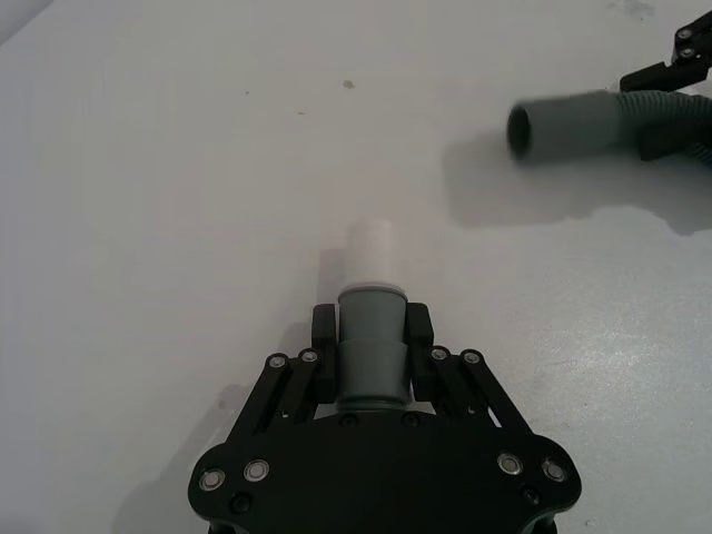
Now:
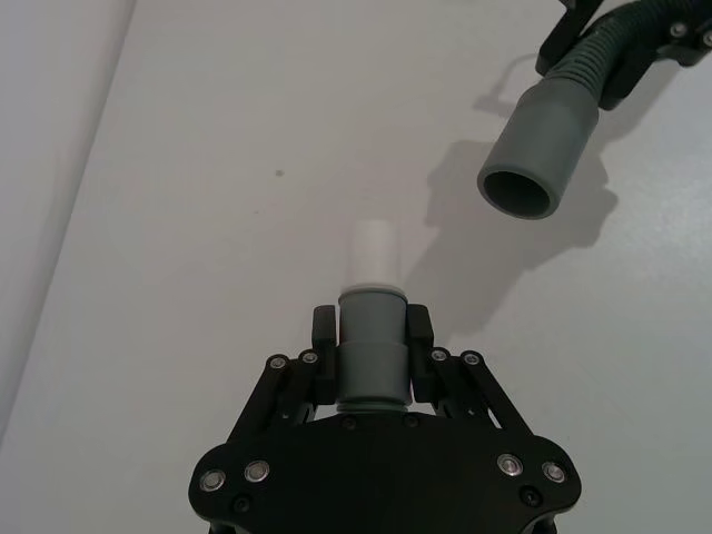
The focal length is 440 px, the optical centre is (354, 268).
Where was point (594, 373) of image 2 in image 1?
[672, 475]
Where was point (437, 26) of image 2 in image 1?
[572, 26]
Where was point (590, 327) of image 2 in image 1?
[675, 415]
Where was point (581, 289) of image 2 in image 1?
[672, 365]
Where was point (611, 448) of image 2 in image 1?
out of view
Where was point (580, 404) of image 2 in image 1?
[648, 509]
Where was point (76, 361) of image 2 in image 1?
out of view
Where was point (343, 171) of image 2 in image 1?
[430, 116]
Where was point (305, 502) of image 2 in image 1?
on the gripper
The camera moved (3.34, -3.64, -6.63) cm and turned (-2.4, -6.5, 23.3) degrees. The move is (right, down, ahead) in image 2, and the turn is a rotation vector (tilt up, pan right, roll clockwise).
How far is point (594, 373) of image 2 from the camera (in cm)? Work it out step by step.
Same point in image 1: (672, 475)
Lens distortion: small
Without the rotation = (672, 475) rotated by (2.4, 6.5, -23.3) degrees = (809, 309)
Disparity in x = 809 − 594 = 215 px
Pixels from centre = 809 − 354 = 455 px
Depth = (focal length × move right − pixels from centre × move ahead) ÷ disparity = (440 × 3.34 − 455 × (-6.63)) ÷ 215 = (1469.6 − (-3016.65)) ÷ 215 = 4486.25 ÷ 215 = 20.9 cm
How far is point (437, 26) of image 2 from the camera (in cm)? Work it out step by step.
Same point in image 1: (572, 26)
Lens distortion: small
Without the rotation = (572, 26) rotated by (2.4, 6.5, -23.3) degrees = (514, -95)
Disparity in y = -95 − 26 = -121 px
Pixels from centre = -95 − 268 = -363 px
Depth = (focal length × move down − pixels from centre × move ahead) ÷ disparity = (440 × (-3.64) − (-363) × (-6.63)) ÷ (-121) = (-1601.6 − 2406.69) ÷ (-121) = -4008.29 ÷ (-121) = 33.1 cm
